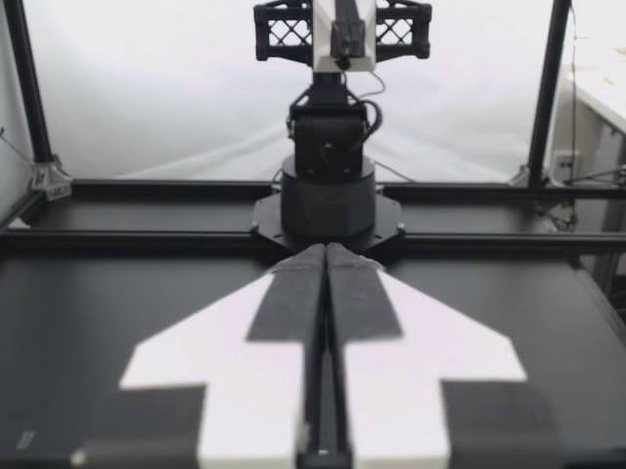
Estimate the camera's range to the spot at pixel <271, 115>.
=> 1.081 m
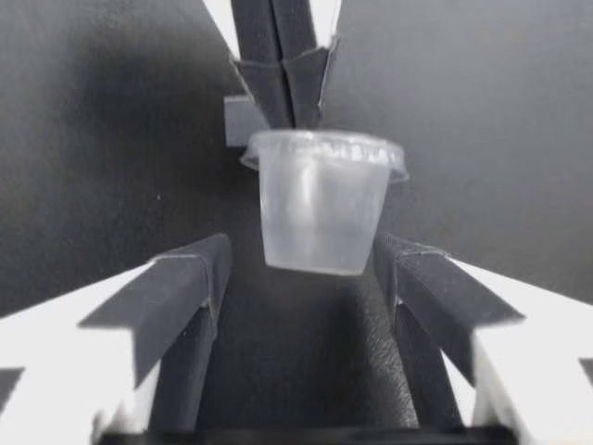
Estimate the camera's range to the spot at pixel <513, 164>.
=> 0.191 m
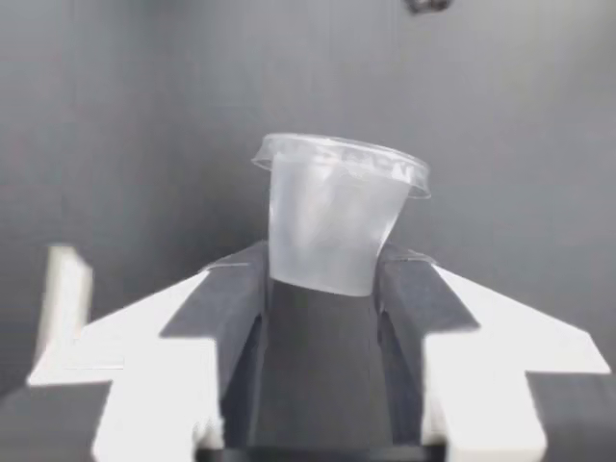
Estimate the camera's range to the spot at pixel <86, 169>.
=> 0.253 m
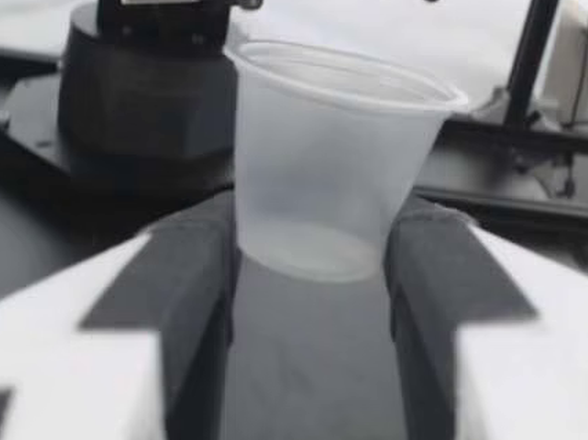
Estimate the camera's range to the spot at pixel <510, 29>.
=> 0.825 m
